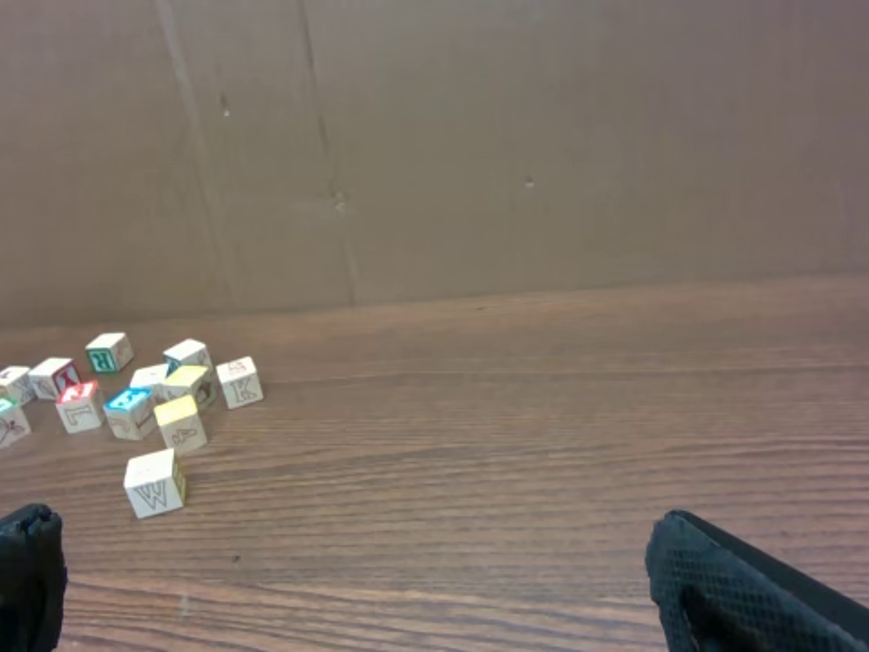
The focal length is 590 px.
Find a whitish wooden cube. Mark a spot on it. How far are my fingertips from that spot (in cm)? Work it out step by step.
Where the fingertips would meet: at (368, 539), depth ≈ 9.5 cm
Whitish wooden cube: at (154, 480), depth ≈ 37.9 cm
Forward = object depth − fingertip depth = 37.9 − 9.5 = 28.4 cm
Right of the fingertips ≈ -13.9 cm
Down from the fingertips ≈ 6.7 cm
Straight-line distance = √(forward² + right² + down²) = √(28.4² + (-13.9)² + 6.7²) = 32.3 cm
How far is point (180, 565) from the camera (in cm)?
34.7
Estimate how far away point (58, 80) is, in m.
0.62
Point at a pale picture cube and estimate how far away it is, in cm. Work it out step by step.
Location: (78, 401)
Edges: (58, 413), (102, 402)
Apparent size = √((102 − 58)² + (413 − 402)²) = 45 px
Real size ≈ 3.7 cm
Depth = focal length × real size ÷ apparent size = 590 × 3.7 ÷ 45 = 48.5 cm
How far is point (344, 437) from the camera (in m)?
0.44
